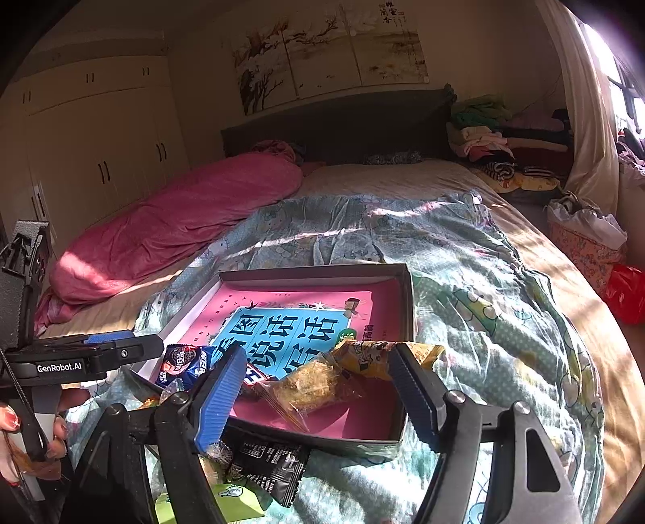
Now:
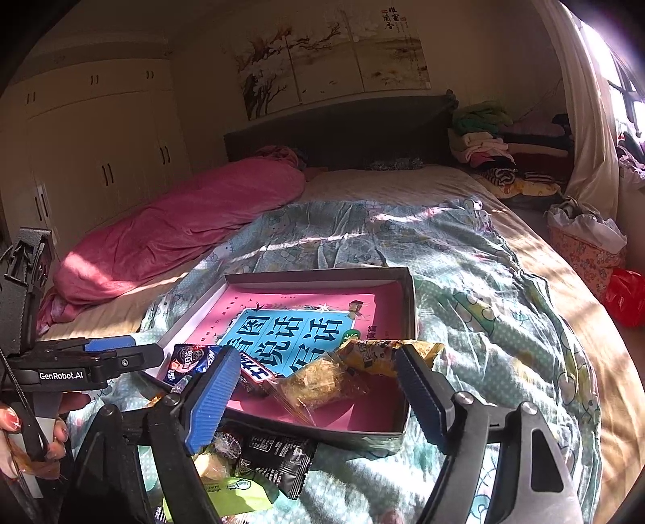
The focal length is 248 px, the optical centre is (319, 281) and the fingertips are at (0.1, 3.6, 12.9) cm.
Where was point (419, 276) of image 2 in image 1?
[417, 273]
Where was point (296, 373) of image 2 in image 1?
[288, 376]
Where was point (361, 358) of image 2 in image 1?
[356, 361]
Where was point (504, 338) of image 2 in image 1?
[506, 338]
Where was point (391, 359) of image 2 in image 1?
[387, 362]
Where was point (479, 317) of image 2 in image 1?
[480, 316]
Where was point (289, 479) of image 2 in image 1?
[282, 486]
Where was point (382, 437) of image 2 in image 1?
[378, 445]
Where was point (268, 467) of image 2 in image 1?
[260, 474]
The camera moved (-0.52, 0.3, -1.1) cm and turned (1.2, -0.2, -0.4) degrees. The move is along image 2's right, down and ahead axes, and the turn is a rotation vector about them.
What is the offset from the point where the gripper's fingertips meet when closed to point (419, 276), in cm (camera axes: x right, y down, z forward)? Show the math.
Match in image 1: (417, 273)
Lens distortion: small
With the camera's turn undone = (417, 273) rotated by (-1.2, 0.2, 0.4) degrees = (418, 279)
Disparity in y = 279 - 276 = 3 px, too small to triangulate
Estimated depth ~ 32.6 cm
Right of the camera ~ 13.9 cm
Down from the camera ~ -0.7 cm
Offset = (right, down, depth) - fingertips = (13.9, -0.7, 32.6) - (0.1, 3.6, 12.9) = (13.8, -4.3, 19.7) cm
Between the fingers? no
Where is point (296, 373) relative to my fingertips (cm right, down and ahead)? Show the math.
Match in image 1: (288, 376)
Lens distortion: small
With the camera's turn undone = (288, 376) rotated by (-1.2, 0.2, 0.4) degrees = (288, 382)
Disparity in y = 382 - 373 = 9 px, too small to triangulate
Estimated depth ~ 20.0 cm
Right of the camera ~ -2.0 cm
Down from the camera ~ 7.8 cm
Offset = (right, down, depth) - fingertips = (-2.0, 7.8, 20.0) - (0.1, 3.6, 12.9) = (-2.1, 4.2, 7.1) cm
Between the fingers? no
